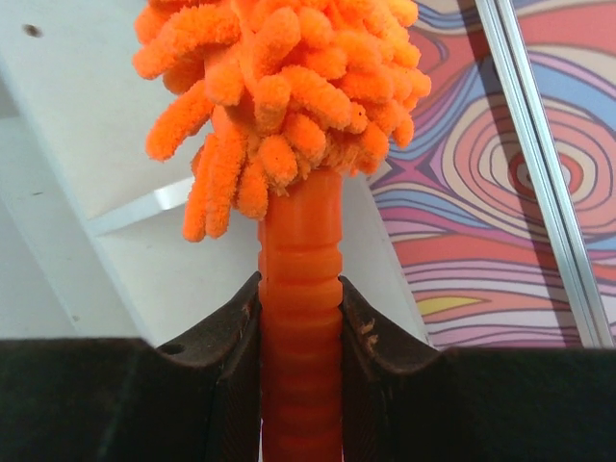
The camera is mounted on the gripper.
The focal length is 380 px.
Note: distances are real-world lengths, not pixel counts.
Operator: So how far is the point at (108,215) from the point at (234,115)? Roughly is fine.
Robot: 17 cm.
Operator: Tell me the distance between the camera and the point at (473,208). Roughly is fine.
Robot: 53 cm.
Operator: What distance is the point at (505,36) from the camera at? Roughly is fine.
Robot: 40 cm.
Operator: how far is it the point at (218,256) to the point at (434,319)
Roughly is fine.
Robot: 44 cm.
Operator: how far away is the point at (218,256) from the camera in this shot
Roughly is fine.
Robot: 31 cm.
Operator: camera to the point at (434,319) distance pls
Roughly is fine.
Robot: 62 cm.
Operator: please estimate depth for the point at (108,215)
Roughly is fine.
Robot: 23 cm.
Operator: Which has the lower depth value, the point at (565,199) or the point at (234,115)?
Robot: The point at (234,115).
